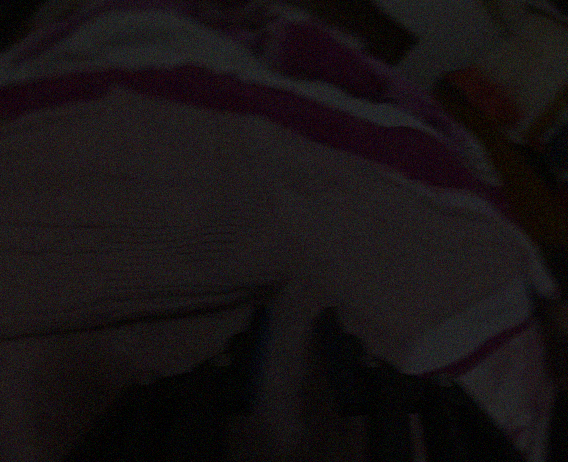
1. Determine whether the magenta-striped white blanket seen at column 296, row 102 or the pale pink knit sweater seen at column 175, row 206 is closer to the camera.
The pale pink knit sweater is closer to the camera.
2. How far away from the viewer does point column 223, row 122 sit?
Looks like 17.3 centimeters.
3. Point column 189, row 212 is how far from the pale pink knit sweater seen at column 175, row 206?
Approximately 0.9 centimeters.
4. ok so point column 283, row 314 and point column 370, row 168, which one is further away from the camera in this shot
Point column 370, row 168 is deeper.
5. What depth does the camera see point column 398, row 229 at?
Maybe 18.4 centimeters.
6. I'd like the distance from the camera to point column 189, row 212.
I'd say 11.8 centimeters.
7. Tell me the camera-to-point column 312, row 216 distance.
It's 15.1 centimeters away.
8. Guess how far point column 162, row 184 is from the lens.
Maybe 12.3 centimeters.
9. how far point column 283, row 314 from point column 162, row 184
Roughly 9.4 centimeters.
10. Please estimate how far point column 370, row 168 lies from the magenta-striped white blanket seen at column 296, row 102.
Close to 14.9 centimeters.
